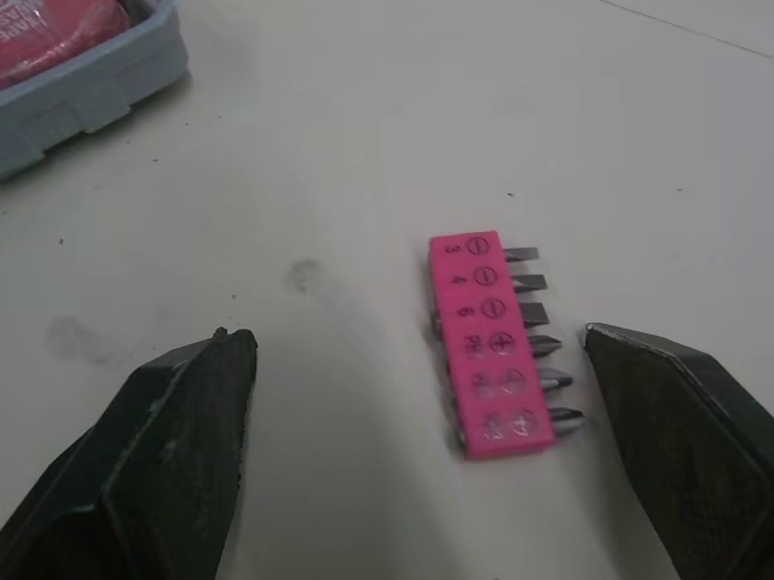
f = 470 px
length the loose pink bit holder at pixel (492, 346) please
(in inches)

Approximately 1.8 inches

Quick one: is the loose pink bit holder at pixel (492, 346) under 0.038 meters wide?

Yes

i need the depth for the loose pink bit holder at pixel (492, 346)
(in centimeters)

Approximately 9.2 centimeters

